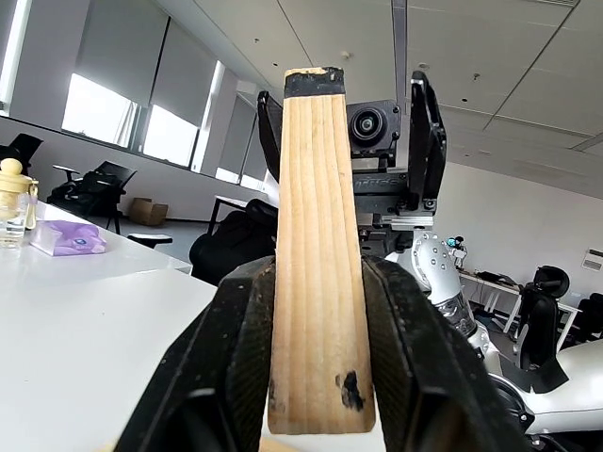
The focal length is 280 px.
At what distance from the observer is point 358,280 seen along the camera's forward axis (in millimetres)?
86

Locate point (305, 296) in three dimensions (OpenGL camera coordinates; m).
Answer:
(-0.002, -0.015, -0.082)

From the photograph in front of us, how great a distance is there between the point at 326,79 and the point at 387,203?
0.09 metres

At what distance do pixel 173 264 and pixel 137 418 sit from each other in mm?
868

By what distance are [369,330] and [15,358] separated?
1.563ft

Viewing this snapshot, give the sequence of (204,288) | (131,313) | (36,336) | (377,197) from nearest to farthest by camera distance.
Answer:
(377,197)
(36,336)
(131,313)
(204,288)

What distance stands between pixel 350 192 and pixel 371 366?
0.06m

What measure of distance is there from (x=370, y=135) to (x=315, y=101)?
9.0 cm

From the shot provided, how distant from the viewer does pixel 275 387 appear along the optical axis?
0.240ft

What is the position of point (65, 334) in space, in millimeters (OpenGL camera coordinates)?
(-355, -130, -412)

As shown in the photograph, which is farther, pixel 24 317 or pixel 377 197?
pixel 24 317

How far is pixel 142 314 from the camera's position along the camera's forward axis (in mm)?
525

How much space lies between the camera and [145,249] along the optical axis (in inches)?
35.06

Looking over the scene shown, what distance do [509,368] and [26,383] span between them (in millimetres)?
521

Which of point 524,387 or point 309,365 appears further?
point 524,387

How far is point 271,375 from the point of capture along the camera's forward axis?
7.4 cm

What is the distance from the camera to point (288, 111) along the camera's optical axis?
0.11 meters

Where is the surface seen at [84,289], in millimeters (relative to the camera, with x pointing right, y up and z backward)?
(-436, -86, -549)

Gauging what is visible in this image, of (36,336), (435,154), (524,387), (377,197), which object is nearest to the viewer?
(435,154)

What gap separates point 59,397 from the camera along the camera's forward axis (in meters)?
0.31

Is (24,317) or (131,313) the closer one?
(24,317)

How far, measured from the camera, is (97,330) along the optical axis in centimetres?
44.7

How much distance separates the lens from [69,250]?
0.67m
